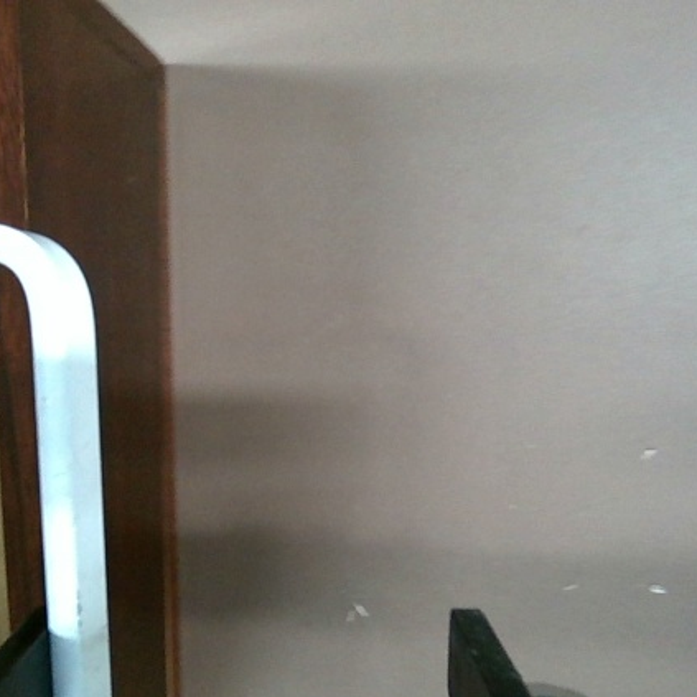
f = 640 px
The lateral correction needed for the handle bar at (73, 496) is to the left.
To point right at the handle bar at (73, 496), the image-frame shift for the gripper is up.
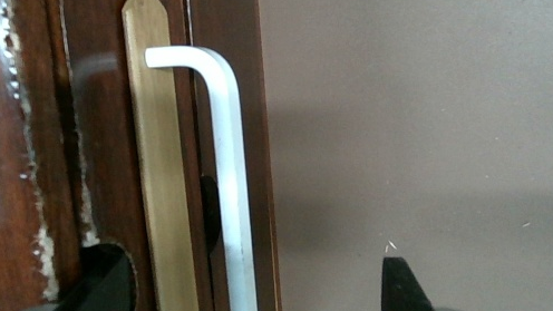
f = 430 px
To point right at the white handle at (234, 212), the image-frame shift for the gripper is up.
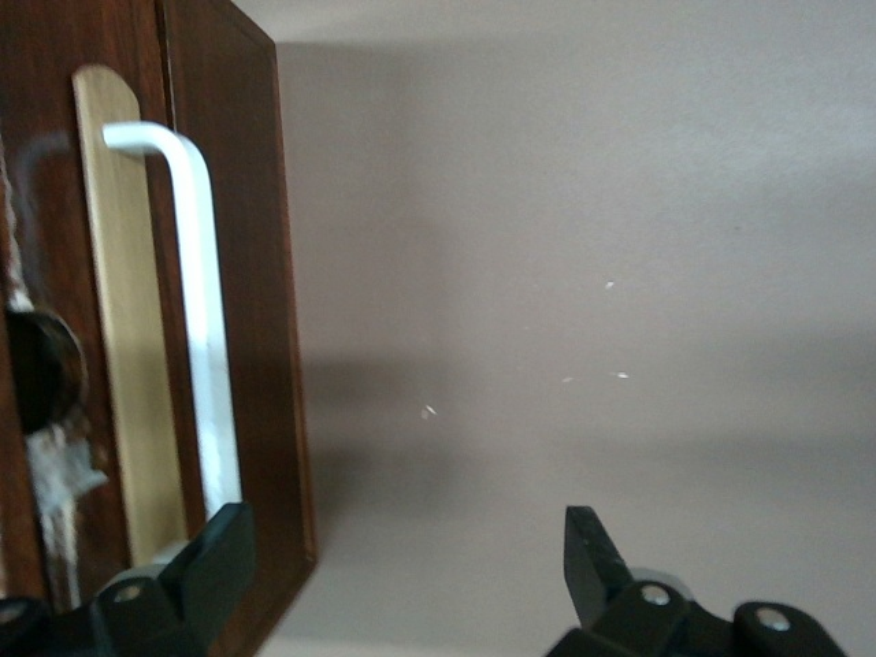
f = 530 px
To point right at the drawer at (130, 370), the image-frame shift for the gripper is up.
